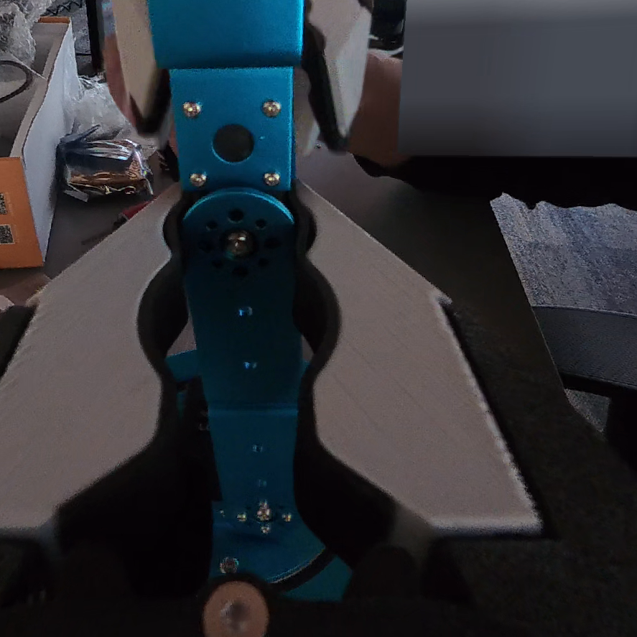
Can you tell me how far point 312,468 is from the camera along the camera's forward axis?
0.257 feet

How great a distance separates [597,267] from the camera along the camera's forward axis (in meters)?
1.832

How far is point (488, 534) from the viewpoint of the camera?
0.227 feet

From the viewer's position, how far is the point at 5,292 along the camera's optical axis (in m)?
0.362

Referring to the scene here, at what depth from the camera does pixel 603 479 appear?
0.249 ft

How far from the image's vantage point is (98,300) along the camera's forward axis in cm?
9.1

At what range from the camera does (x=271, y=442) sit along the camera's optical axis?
0.544ft

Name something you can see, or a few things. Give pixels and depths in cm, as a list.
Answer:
- black joint cap [233, 143]: 11.1 cm

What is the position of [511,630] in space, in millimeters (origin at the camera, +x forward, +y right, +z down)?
(58, 16, 27)

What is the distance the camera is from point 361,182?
21.02 inches
